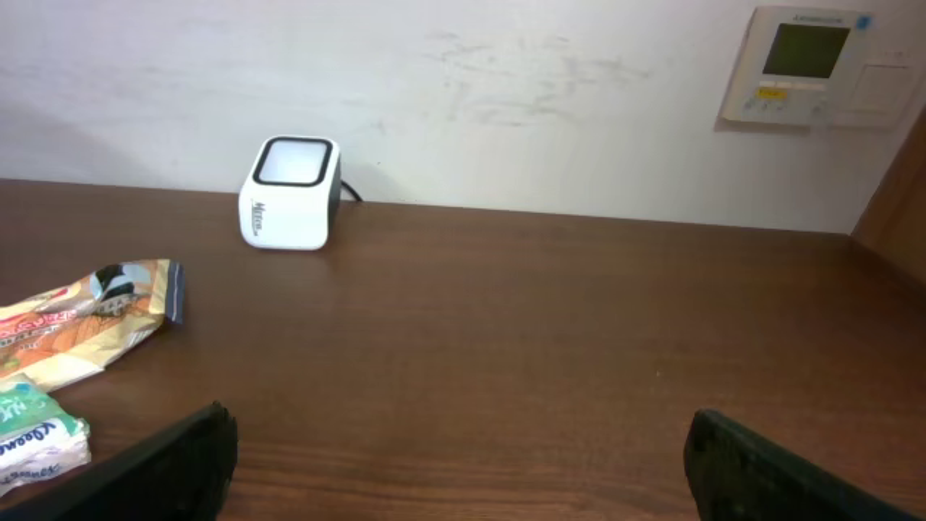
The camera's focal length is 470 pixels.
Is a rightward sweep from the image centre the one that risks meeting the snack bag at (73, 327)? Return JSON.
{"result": "no"}
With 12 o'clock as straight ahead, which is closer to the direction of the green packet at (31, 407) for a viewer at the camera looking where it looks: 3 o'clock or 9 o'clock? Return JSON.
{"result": "9 o'clock"}
